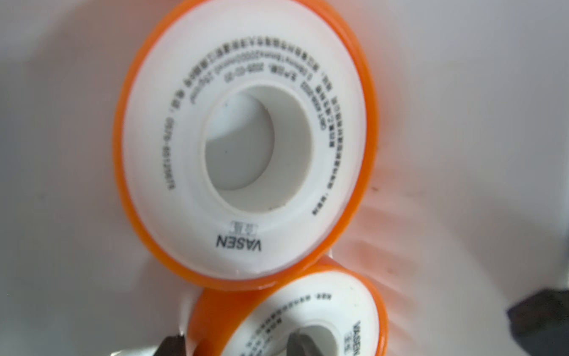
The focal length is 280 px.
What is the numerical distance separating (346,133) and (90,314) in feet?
0.288

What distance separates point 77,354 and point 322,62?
0.102 meters

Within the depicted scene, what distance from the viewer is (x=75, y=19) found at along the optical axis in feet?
0.198

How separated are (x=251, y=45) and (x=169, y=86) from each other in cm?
2.0

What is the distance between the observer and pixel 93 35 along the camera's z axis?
6.3cm

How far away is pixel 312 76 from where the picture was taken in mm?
72

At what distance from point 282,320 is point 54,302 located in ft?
0.210

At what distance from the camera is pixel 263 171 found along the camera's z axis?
0.294ft

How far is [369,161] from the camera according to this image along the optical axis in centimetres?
8.4

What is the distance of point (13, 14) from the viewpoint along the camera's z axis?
5.5 centimetres

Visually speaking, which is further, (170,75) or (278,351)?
(278,351)

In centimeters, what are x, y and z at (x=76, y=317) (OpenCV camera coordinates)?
(-6.0, 3.8, 7.3)

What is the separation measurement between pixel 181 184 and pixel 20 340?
0.062 meters

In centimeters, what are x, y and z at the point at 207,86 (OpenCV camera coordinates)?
(-1.8, -1.9, 6.3)

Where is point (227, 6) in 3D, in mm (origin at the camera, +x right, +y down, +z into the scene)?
(-13, -35, 62)

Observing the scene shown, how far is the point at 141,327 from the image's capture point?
0.083 meters

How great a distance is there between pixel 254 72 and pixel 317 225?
4.1 centimetres

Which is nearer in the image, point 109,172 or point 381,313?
point 109,172

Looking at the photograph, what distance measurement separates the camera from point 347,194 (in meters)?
0.083

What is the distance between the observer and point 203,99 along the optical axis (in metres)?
0.063

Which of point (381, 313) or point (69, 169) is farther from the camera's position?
point (381, 313)
